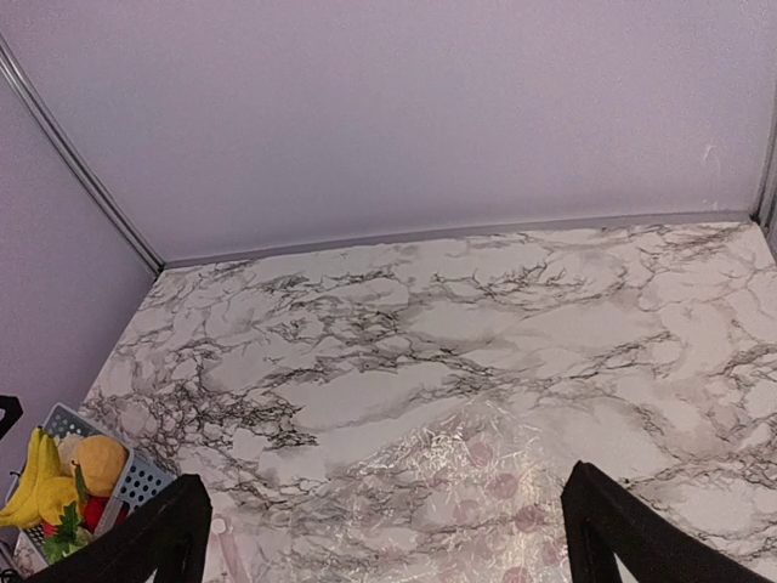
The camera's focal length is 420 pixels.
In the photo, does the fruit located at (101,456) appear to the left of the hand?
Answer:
Yes.
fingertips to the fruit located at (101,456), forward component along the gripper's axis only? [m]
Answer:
Approximately 0.193 meters.
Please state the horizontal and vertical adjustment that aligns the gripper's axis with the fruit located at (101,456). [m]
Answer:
Left by 0.318 meters, then down by 0.251 meters.
